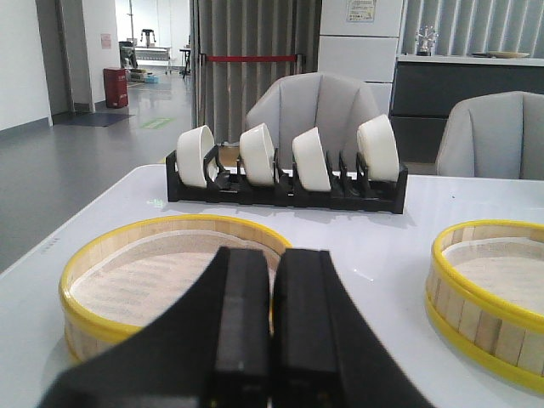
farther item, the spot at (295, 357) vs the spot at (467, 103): the spot at (467, 103)
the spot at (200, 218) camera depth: 51 cm
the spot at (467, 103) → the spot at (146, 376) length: 115 cm
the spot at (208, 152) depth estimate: 76 cm
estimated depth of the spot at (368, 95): 146 cm
